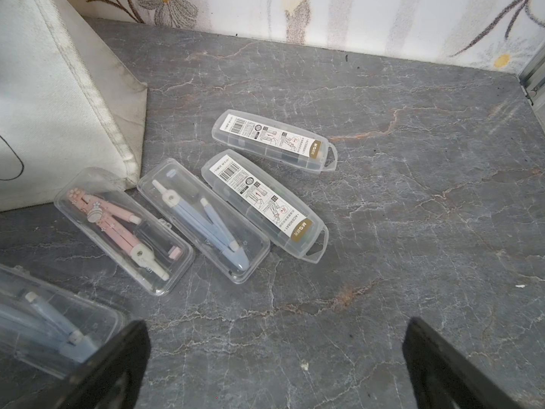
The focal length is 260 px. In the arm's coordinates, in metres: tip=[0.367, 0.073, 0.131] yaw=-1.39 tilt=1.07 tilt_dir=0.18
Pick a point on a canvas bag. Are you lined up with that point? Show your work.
Canvas bag: pixel (20, 69)
Going straight down, the gripper lands at: (271, 361)
Gap right in the picture: about -0.185 m
Gap up in the picture: about 0.160 m
Picture right, in the arm's axes = (cos(yaw), sin(yaw)) = (cos(-1.39), sin(-1.39)) = (0.180, -0.984)
Picture up, in the arm's axes = (-sin(yaw), cos(yaw)) = (0.984, 0.180)
Move = gap right * picture right + gap up * picture up = -0.185 * (0.180, -0.984) + 0.160 * (0.984, 0.180) = (0.124, 0.211) m
Target = tip + move = (0.367, 0.073) + (0.124, 0.211) = (0.491, 0.284) m
Distance to move = sqrt(0.124^2 + 0.211^2) = 0.245 m
Lined up (within 0.02 m)? 0.245 >= 0.02, so no
